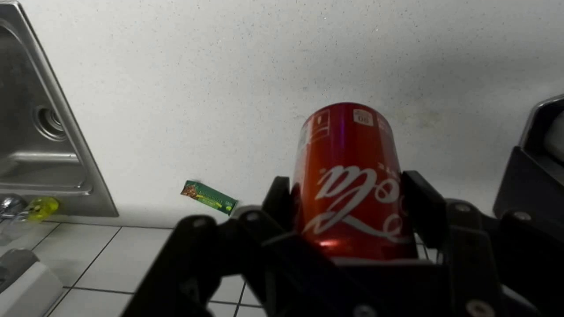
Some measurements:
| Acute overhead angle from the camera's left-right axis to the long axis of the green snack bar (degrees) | 23 |
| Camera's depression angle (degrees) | 56 |
